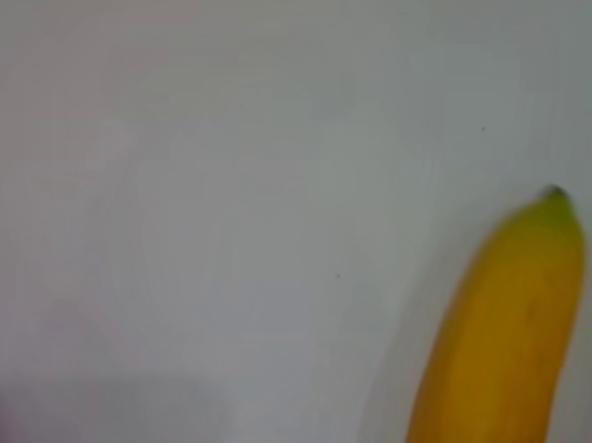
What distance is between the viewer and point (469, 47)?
1.009 feet

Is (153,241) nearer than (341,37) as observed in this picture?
Yes

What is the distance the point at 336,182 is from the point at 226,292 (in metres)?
0.07

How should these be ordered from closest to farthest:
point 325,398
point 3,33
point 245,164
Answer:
point 325,398 → point 245,164 → point 3,33

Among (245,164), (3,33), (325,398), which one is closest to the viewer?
(325,398)

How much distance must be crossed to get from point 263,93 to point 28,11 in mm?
133

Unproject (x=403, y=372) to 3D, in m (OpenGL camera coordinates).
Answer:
(0.038, -0.053, -0.229)

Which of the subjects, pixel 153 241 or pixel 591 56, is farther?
pixel 591 56

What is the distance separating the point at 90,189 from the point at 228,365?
9.7cm

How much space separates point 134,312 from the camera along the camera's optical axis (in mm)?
244

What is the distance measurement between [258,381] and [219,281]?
41mm

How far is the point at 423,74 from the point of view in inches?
11.79

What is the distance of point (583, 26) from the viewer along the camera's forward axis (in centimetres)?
31.4

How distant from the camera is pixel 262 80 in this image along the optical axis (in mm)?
300

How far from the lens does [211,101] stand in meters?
0.29

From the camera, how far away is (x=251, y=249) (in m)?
0.26

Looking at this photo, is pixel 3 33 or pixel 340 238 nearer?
pixel 340 238

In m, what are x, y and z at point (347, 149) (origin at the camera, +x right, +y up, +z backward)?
(0.022, 0.031, -0.279)

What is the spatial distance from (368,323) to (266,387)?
4.3cm

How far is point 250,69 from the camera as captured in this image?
30.4cm

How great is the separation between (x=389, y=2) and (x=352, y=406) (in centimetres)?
20.4

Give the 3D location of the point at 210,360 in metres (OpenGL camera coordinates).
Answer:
(-0.030, -0.049, -0.234)

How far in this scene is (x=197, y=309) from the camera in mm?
244
